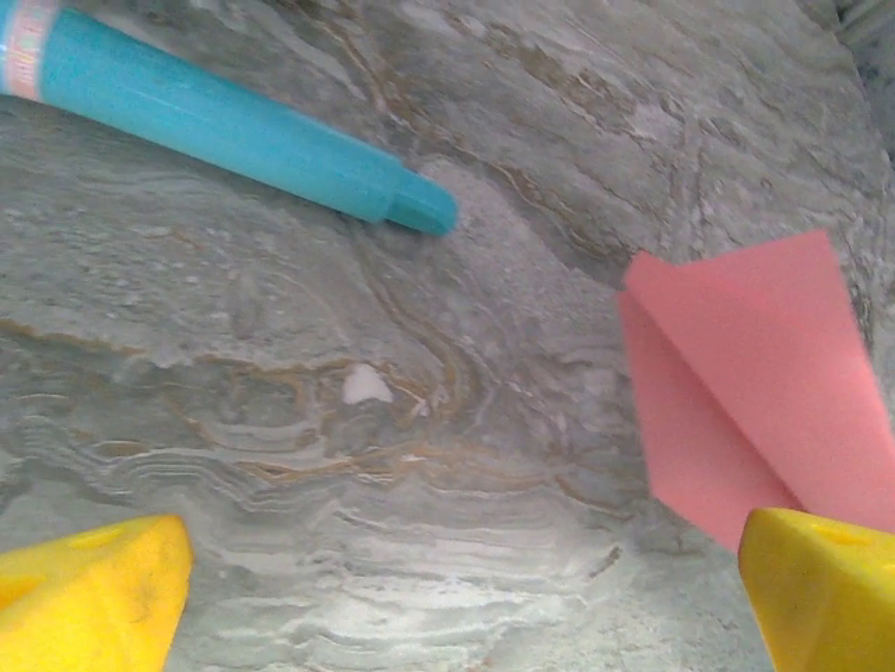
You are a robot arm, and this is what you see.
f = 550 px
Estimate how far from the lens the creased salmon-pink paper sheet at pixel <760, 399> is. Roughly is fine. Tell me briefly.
Close to 22 centimetres.
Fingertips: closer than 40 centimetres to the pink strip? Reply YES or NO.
YES.
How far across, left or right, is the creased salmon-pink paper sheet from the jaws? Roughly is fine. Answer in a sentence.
It's 12 centimetres right.
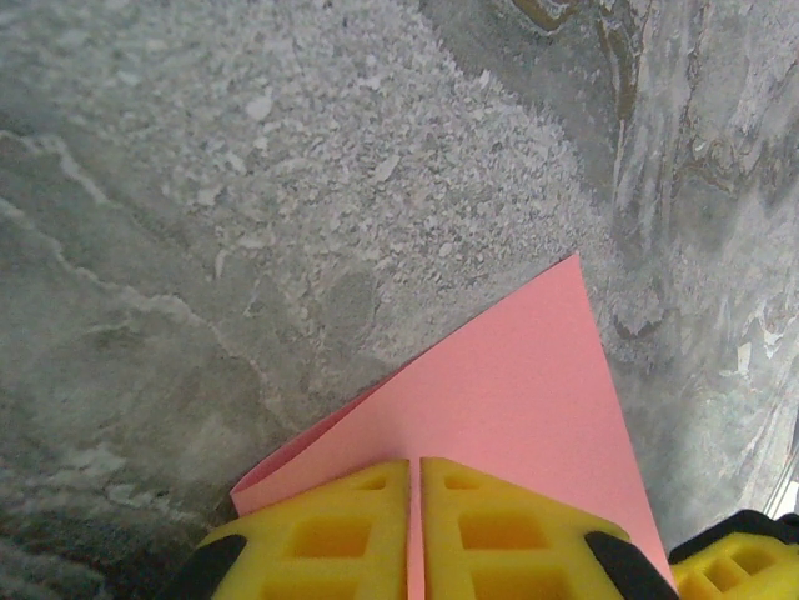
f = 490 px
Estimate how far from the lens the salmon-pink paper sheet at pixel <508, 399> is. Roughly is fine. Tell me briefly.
Close to 11 centimetres.
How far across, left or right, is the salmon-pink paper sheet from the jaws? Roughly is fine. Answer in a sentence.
It's 2 centimetres right.
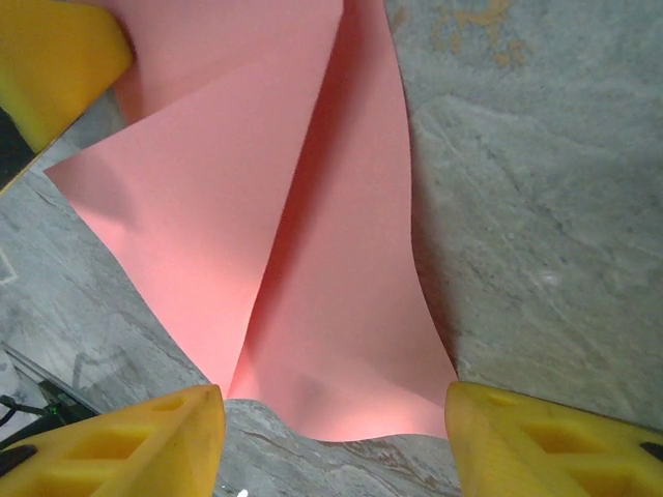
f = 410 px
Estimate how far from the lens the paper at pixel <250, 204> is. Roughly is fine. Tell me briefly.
Close to 10 centimetres.
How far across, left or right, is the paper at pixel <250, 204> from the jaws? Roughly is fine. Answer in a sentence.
It's 2 centimetres left.
